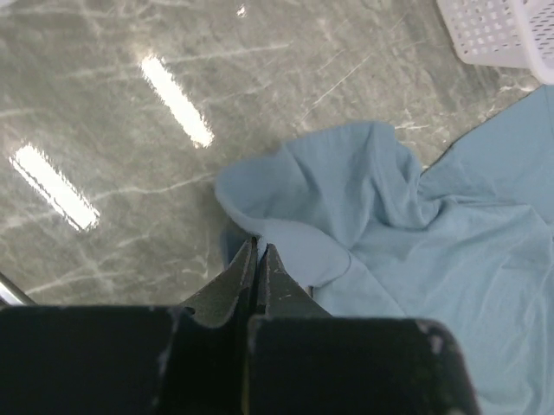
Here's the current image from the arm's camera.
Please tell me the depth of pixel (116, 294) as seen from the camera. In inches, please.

11.8

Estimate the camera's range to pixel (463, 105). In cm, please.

40.8

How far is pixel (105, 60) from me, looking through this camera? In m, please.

0.269

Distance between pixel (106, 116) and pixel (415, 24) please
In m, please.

0.332

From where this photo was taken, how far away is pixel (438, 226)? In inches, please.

13.9

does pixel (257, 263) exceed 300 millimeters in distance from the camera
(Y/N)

N

